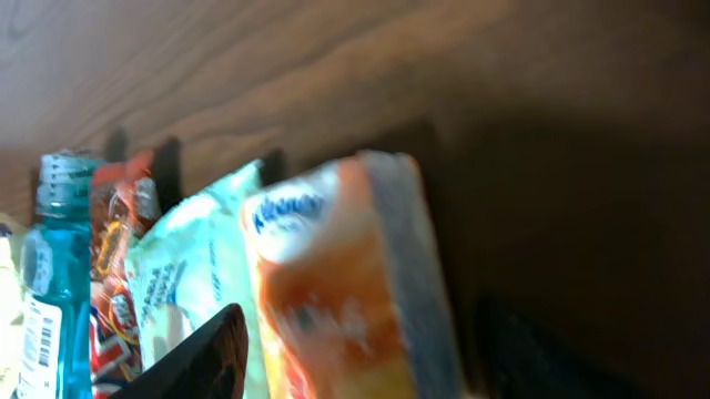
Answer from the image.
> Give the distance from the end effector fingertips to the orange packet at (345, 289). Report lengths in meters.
0.014 meters
